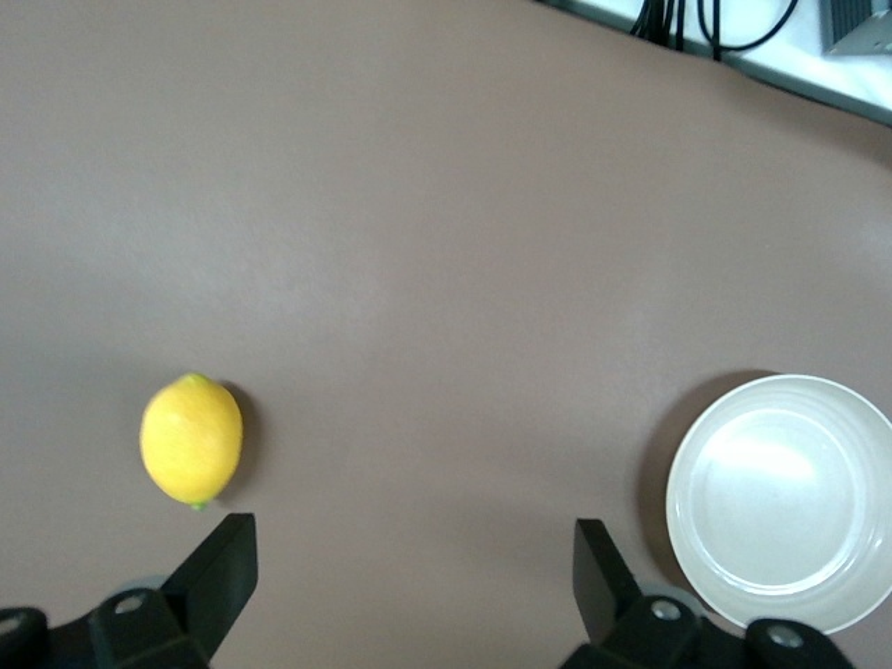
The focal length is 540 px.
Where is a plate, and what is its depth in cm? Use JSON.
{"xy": [778, 495], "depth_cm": 42.2}
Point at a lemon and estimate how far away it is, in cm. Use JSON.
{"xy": [190, 432], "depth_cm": 35.7}
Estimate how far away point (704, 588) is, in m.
0.407
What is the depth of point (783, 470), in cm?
42.3
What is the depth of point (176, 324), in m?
0.408
